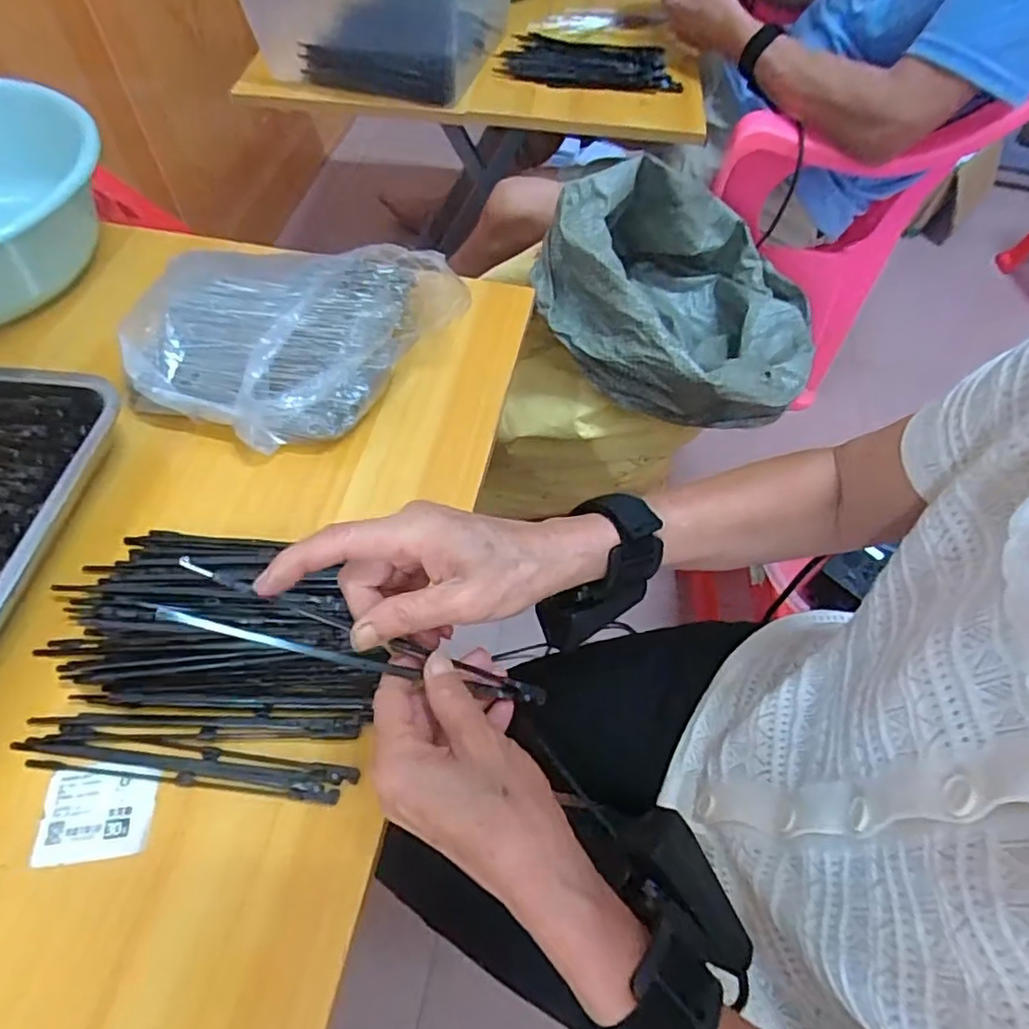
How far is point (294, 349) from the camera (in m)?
0.486
